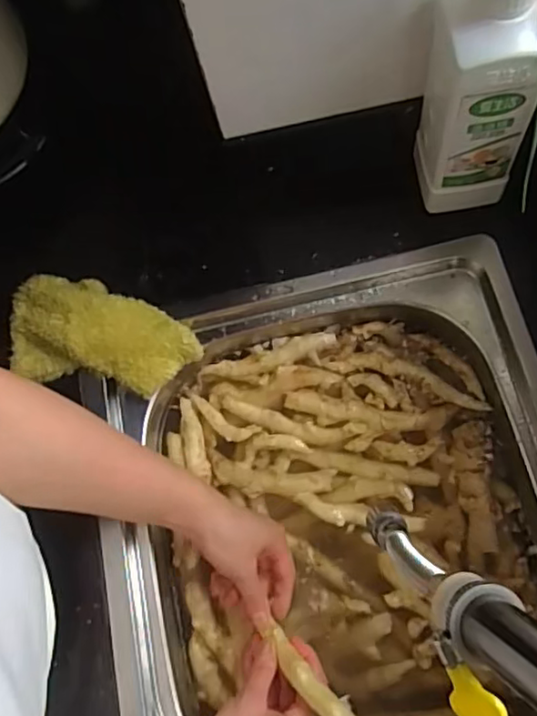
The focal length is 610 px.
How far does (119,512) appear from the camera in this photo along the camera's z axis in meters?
0.482

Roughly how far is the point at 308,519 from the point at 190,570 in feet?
0.384

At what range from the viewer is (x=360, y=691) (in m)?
0.547

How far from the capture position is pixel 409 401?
0.591m

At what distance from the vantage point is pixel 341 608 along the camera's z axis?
562 mm

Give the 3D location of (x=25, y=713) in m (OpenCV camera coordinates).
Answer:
(-0.156, 0.234, 0.429)

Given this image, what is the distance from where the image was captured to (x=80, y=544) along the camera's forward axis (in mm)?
532

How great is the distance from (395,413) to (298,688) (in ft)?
0.822

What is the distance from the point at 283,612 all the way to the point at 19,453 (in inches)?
10.71

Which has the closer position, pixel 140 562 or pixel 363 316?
pixel 140 562

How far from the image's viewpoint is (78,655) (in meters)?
0.510

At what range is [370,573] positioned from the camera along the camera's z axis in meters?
0.580

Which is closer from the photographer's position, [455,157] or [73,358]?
[455,157]

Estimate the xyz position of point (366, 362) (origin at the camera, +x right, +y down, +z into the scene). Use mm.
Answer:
(102, 4, 609)

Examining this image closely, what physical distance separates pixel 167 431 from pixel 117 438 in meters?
0.154

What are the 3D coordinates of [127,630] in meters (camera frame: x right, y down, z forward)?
(-0.111, 0.223, 0.522)

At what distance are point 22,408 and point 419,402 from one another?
1.153ft

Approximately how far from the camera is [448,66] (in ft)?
1.396

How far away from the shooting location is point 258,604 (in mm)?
526

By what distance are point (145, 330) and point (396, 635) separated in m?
0.354

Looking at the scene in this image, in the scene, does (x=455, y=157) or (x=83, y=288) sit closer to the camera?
(x=455, y=157)
